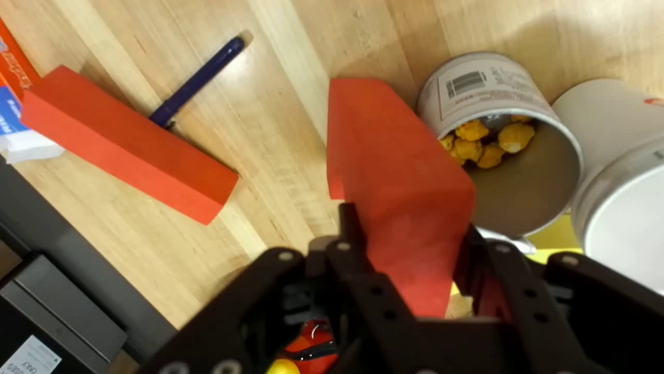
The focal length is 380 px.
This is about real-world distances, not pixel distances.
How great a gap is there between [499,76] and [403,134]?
80mm

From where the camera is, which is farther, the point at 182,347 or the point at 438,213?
the point at 438,213

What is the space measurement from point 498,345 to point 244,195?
277 mm

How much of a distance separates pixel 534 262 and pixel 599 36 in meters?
0.164

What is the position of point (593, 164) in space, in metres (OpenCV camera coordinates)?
(0.127, -0.011, 0.186)

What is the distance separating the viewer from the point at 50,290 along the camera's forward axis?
2.010 m

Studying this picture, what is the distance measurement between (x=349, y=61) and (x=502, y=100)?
10.4 cm

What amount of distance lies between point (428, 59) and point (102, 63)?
0.241 m

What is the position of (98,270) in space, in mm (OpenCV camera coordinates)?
(-1251, 446, 2039)

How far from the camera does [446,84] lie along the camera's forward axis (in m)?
0.219

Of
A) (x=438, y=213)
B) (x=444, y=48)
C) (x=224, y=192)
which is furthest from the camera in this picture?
(x=224, y=192)

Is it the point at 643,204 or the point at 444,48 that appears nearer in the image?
the point at 643,204

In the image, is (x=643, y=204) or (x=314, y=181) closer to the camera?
(x=643, y=204)

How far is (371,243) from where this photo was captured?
136 millimetres

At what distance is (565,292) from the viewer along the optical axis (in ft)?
0.373

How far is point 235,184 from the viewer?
332mm

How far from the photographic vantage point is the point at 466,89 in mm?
204

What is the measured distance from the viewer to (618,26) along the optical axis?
21.2 cm

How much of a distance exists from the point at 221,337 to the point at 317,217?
0.823 feet

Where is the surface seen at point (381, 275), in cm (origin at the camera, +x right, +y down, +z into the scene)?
(1.3, 2.4, 10.2)

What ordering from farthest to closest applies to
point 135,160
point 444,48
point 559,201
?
point 135,160, point 444,48, point 559,201

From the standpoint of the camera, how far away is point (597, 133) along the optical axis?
19.4 cm

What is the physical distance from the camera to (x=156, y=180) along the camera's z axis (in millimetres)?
286
